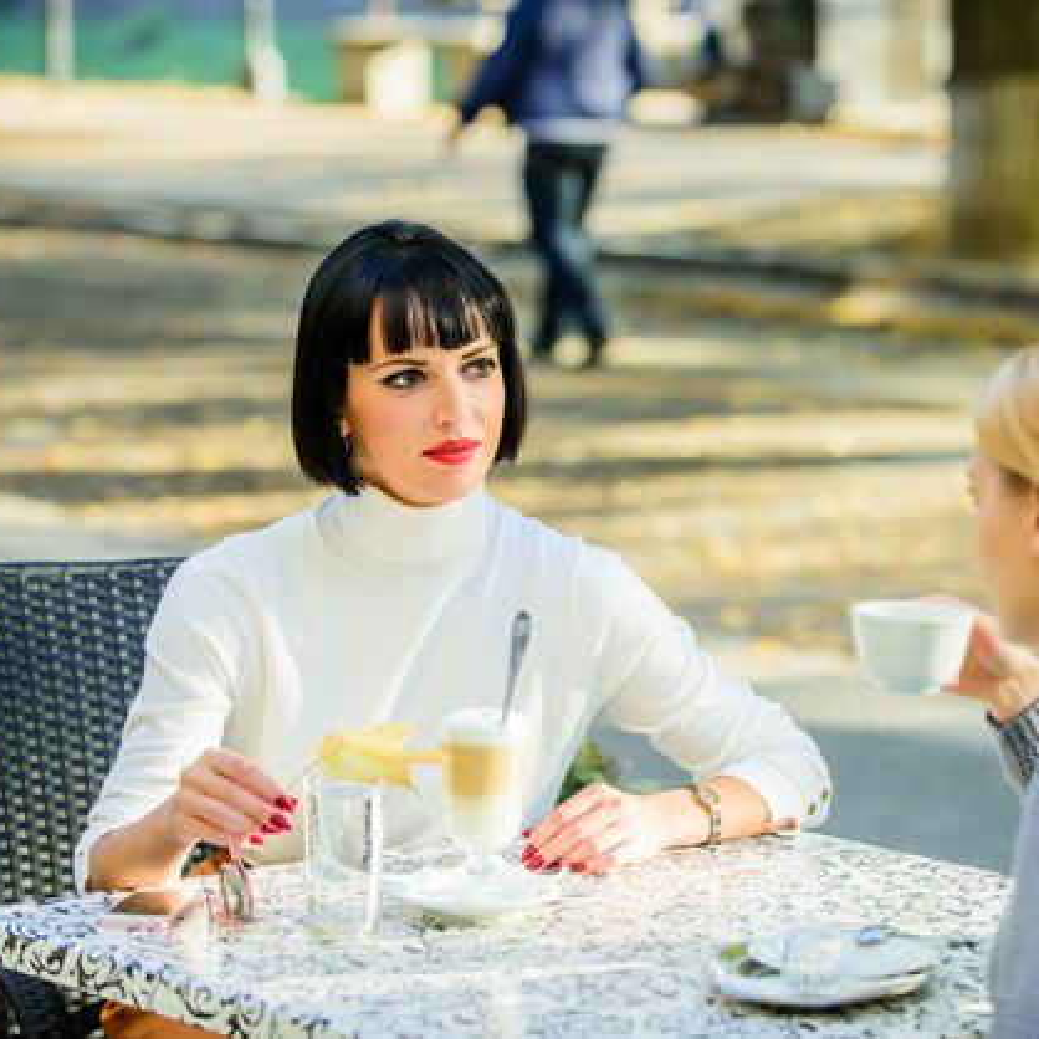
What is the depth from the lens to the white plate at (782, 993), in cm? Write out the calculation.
Opposite edges: (709, 961), (921, 989)
Physical size parallel to the image plane ≈ 20.8 cm
Size in the image = sqrt((921 - 709)^2 + (989 - 961)^2) = 214 px
Focal length ≈ 3770 px
Depth = focal length * physical size / size in the image = 3770 * 20.8 / 214 = 366.4 cm
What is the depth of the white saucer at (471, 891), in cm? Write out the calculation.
Opposite edges: (385, 890), (558, 890)
Physical size parallel to the image plane ≈ 18.8 cm
Size in the image = 558 - 385 = 173 px
Depth = focal length * physical size / size in the image = 3770 * 18.8 / 173 = 409.7 cm
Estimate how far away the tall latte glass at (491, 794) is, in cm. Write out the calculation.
Opposite edges: (486, 709), (486, 879)
Physical size parallel to the image plane ≈ 18.0 cm
Size in the image = 879 - 709 = 170 px
Depth = focal length * physical size / size in the image = 3770 * 18.0 / 170 = 399.2 cm
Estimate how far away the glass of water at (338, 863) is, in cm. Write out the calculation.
Opposite edges: (342, 780), (342, 938)
Physical size parallel to the image plane ≈ 17.0 cm
Size in the image = 938 - 780 = 158 px
Depth = focal length * physical size / size in the image = 3770 * 17.0 / 158 = 405.6 cm
